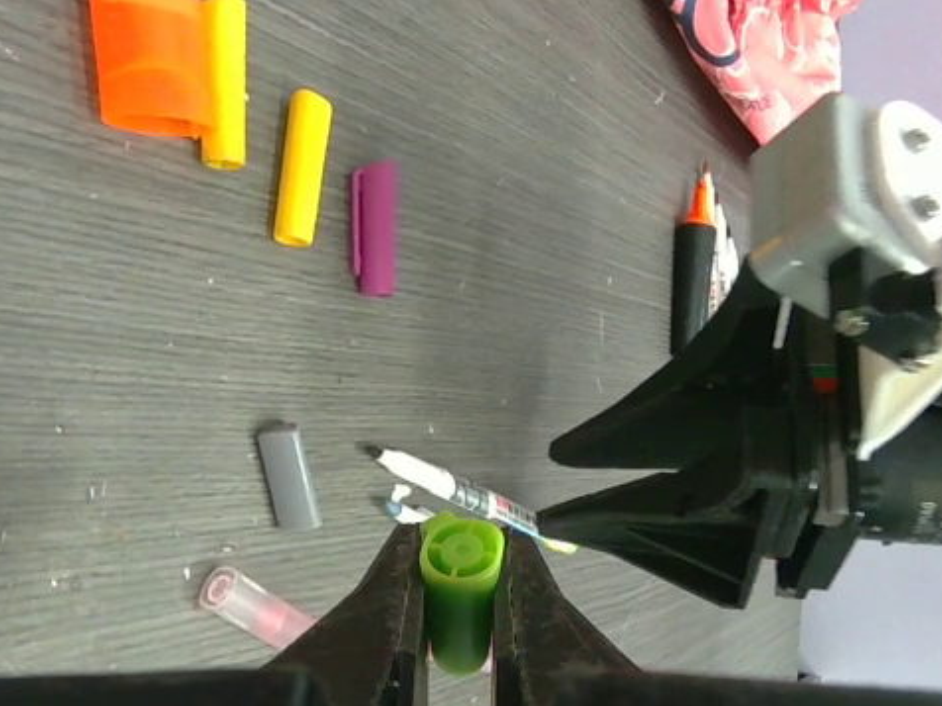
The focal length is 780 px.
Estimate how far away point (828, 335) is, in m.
0.208
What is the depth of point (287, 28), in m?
0.221
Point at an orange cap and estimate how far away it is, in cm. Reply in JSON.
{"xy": [145, 22], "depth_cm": 17.6}
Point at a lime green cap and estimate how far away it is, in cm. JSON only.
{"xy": [462, 550], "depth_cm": 11.8}
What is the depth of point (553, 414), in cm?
34.2
